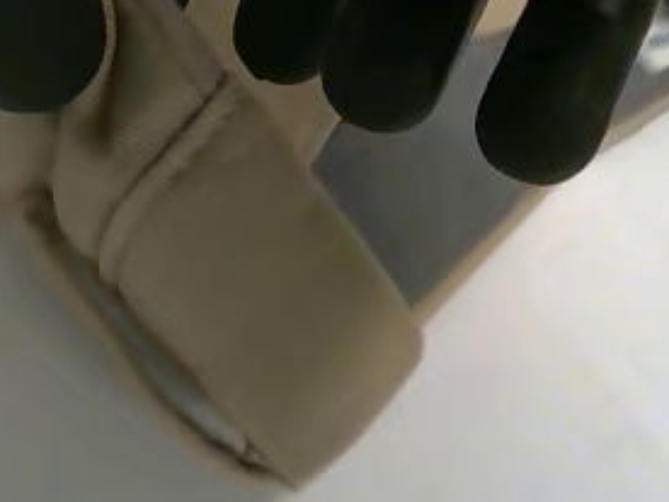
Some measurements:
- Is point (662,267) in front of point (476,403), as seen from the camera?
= No
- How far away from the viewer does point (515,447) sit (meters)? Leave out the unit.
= 0.210
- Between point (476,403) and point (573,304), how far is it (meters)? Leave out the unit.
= 0.046
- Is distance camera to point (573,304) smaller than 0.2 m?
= No
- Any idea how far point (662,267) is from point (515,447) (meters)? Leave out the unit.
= 0.083
